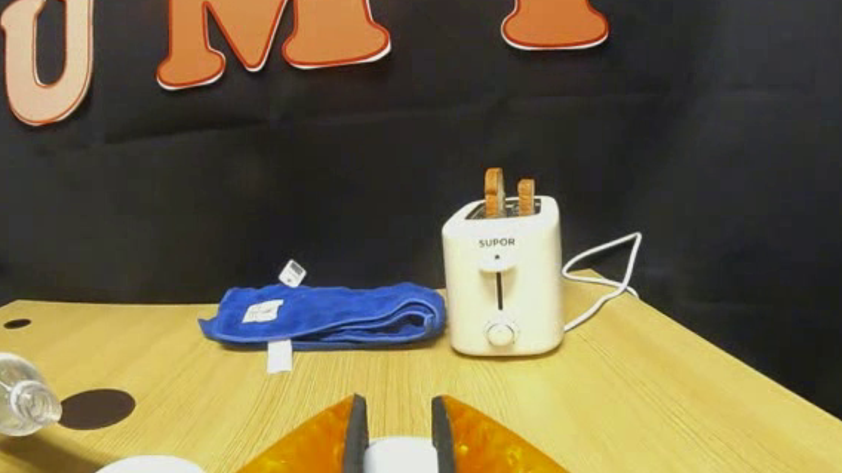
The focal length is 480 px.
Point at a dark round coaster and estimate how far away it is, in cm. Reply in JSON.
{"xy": [97, 408], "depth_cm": 37.5}
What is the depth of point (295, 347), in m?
0.532
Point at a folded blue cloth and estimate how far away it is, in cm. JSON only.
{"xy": [325, 313], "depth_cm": 57.0}
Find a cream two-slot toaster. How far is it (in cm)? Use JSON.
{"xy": [500, 276], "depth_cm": 43.4}
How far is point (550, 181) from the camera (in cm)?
63.1
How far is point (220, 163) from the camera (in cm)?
68.5
